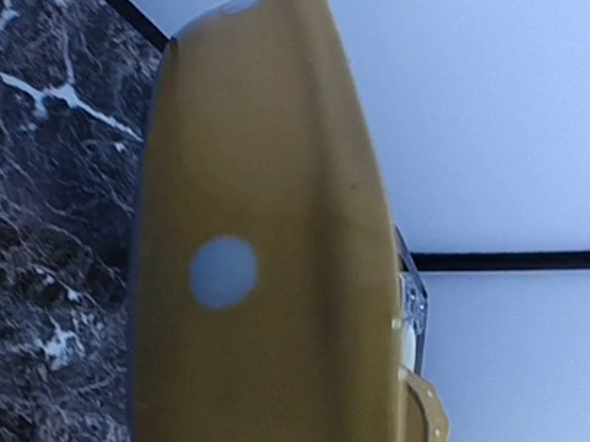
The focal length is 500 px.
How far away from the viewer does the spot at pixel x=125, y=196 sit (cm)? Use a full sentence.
The camera sees the spot at pixel x=125, y=196 at a depth of 34.2 cm.
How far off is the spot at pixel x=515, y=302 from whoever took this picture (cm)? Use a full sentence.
The spot at pixel x=515, y=302 appears at a camera distance of 90.1 cm.
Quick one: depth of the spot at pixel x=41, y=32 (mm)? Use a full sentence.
In this image, the depth of the spot at pixel x=41, y=32 is roughly 269 mm.
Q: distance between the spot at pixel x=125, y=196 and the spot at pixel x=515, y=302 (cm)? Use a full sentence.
The straight-line distance between the spot at pixel x=125, y=196 and the spot at pixel x=515, y=302 is 80.6 cm.
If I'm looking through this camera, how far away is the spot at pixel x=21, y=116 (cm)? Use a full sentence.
The estimated depth of the spot at pixel x=21, y=116 from the camera is 25.8 cm.
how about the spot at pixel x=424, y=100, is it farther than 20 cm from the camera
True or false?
true
